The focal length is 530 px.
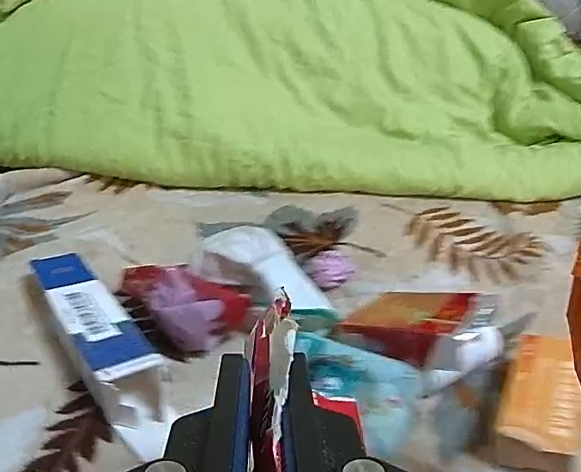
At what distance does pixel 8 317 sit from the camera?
0.277 meters

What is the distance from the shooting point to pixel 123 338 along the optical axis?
0.824 feet

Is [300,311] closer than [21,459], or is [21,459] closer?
[21,459]

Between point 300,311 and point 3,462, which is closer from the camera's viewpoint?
point 3,462

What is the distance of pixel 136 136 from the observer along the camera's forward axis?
0.495 metres

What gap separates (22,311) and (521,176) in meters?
0.539

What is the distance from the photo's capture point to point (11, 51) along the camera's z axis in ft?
1.555

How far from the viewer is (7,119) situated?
460mm

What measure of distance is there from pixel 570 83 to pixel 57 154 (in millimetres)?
665

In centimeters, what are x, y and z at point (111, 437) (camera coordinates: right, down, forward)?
(-8.6, 9.9, 23.4)

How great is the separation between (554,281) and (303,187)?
26.1 cm

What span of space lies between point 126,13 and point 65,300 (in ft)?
1.257

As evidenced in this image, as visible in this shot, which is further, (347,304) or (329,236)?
(329,236)

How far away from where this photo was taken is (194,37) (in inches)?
21.35

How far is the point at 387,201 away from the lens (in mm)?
535

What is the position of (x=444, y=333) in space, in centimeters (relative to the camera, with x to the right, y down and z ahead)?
(8.2, 5.2, 26.9)

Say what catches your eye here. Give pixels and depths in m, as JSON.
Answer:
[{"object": "blue-and-white box", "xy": [94, 329], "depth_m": 0.252}, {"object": "torn red wrapper", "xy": [269, 434], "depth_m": 0.096}]

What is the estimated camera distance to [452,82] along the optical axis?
0.661 metres
